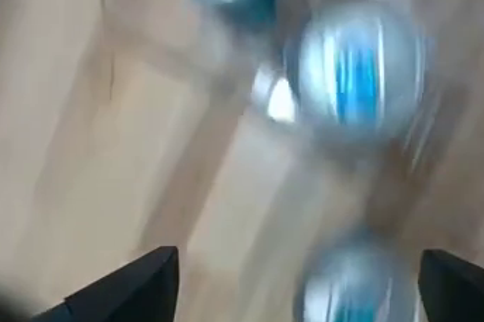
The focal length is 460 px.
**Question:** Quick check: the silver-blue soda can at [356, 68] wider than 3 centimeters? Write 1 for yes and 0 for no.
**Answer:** 1

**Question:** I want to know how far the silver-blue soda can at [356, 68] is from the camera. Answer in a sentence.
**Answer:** In this image, the depth of the silver-blue soda can at [356, 68] is roughly 16.5 centimeters.

